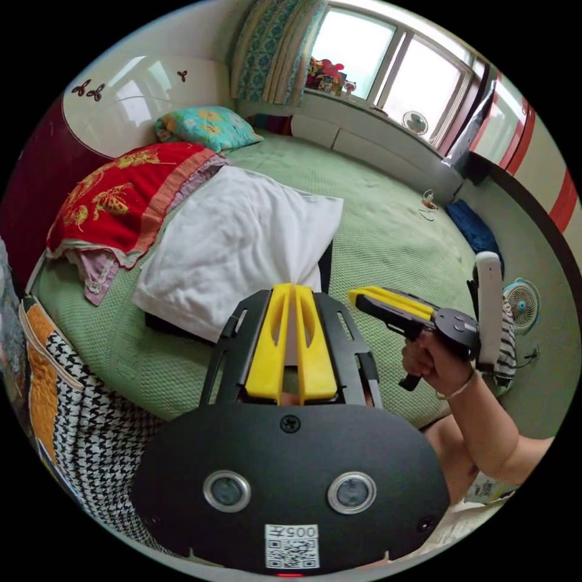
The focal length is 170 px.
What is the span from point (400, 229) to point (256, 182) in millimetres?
652

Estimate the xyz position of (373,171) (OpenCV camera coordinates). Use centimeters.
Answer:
(71.7, -112.1, 119.8)

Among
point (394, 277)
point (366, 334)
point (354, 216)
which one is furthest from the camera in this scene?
point (354, 216)

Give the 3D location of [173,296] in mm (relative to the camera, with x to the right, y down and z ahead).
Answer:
(-188, 0, 226)

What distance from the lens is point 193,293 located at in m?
0.24

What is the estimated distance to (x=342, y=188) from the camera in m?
0.73

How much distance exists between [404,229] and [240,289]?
79.7 cm

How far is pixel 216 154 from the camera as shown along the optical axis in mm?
559

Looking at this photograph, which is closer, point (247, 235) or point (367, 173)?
point (247, 235)

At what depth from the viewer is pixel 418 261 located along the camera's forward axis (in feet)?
1.85

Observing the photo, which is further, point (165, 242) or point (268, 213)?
point (268, 213)

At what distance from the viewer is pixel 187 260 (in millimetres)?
242

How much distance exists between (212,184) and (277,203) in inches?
6.34

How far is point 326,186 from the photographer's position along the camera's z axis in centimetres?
69.2

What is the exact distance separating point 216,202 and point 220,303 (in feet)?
0.68

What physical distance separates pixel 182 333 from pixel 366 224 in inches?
26.47

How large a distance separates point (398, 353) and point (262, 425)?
0.42 m

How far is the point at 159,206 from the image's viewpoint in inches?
14.46

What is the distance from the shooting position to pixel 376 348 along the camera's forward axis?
0.35 metres

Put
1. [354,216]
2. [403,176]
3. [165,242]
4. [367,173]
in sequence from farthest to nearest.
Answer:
[403,176]
[367,173]
[354,216]
[165,242]

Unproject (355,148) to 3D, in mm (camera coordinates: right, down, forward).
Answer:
(625, -1501, 1284)

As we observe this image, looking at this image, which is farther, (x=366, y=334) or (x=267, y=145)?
(x=267, y=145)

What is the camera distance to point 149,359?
0.23 meters
